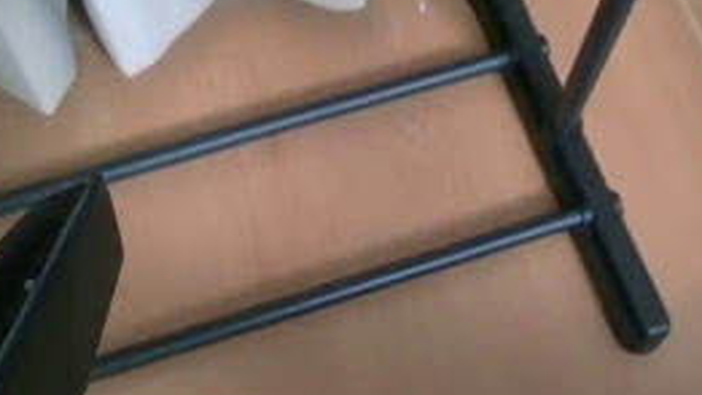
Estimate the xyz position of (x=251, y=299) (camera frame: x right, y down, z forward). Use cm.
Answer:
(-8.4, 8.8, 75.2)

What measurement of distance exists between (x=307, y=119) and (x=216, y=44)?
0.412ft

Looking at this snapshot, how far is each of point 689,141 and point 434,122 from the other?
0.780 feet

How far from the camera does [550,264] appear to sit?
30.02 inches

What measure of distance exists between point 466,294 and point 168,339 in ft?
0.83

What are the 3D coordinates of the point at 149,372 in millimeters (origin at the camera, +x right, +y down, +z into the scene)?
(-167, 146, 730)

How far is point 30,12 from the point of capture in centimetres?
70.1

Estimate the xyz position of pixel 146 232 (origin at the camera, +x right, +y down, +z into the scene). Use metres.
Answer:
(-0.178, 0.032, 0.777)

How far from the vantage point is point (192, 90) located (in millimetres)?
828

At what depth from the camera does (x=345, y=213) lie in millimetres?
782

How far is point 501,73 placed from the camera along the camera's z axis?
83.5 cm

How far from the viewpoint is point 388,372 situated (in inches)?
28.56

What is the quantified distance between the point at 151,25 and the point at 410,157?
252 millimetres

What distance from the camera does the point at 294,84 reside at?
832 millimetres

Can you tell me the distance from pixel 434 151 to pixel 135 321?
301mm

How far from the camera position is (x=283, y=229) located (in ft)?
2.55

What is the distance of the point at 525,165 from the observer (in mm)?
799

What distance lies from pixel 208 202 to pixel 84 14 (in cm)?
20.5
